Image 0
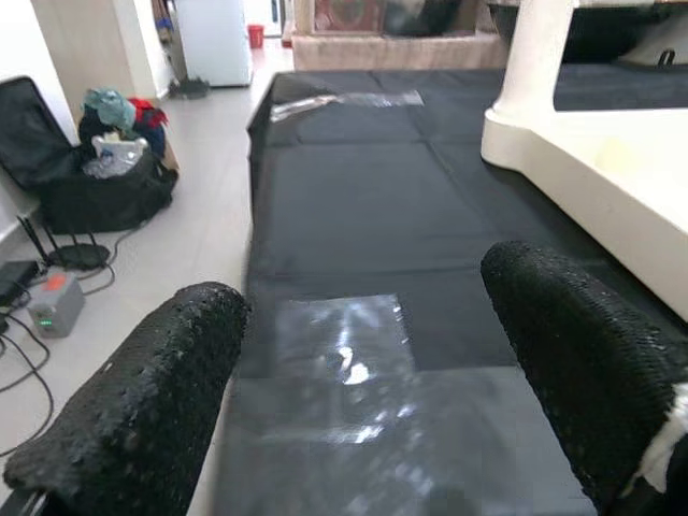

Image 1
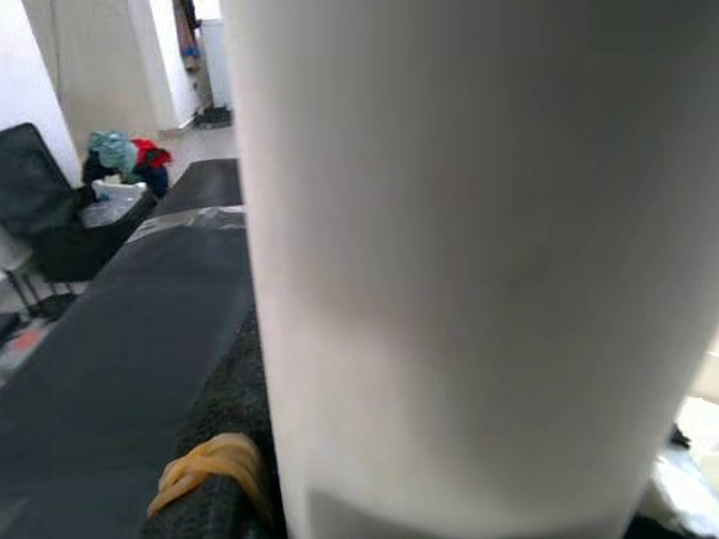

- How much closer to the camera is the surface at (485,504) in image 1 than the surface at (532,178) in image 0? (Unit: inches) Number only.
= 11.4
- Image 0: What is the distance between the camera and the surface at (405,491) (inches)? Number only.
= 5.7
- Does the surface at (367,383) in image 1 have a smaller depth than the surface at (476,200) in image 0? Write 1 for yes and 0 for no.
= 1
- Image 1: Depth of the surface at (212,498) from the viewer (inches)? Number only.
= 2.5
